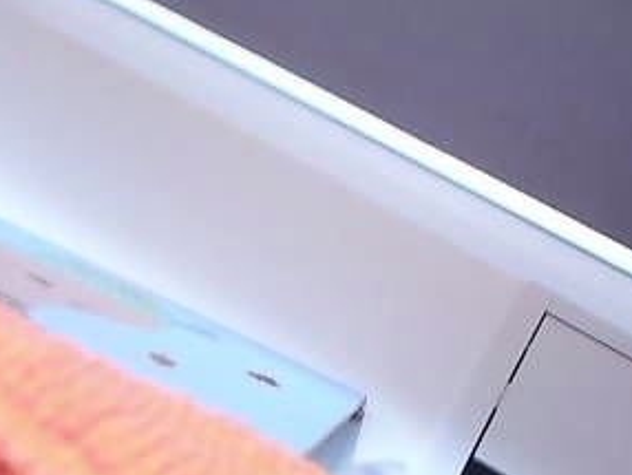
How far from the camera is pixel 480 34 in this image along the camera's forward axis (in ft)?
1.27

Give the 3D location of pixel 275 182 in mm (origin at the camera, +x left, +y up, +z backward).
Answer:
(18, 24, -438)

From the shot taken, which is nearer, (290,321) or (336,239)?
(290,321)

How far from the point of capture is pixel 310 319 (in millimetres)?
393

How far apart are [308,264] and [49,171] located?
111 millimetres

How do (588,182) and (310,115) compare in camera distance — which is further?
(310,115)

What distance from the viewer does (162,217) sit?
0.41m

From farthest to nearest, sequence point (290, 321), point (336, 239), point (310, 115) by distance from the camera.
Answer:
point (310, 115) > point (336, 239) > point (290, 321)

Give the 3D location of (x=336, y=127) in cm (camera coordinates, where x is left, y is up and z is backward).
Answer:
(-0.9, 5.1, -46.9)

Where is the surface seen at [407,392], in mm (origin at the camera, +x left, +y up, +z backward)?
(-34, -56, -377)

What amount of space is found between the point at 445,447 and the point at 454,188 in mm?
133

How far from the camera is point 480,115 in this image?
415 millimetres

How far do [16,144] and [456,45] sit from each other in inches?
7.26

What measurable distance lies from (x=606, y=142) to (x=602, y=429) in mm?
110

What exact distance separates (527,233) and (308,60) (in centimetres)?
12.4

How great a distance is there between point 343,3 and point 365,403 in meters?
0.16

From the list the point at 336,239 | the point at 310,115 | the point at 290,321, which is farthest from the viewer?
the point at 310,115

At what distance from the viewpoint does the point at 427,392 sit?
0.38m

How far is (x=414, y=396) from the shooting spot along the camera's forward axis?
37.7 centimetres

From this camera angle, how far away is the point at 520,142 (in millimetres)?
412

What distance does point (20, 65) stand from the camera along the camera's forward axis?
18.11 inches

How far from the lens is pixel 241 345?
371mm

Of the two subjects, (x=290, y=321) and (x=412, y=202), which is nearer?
(x=290, y=321)
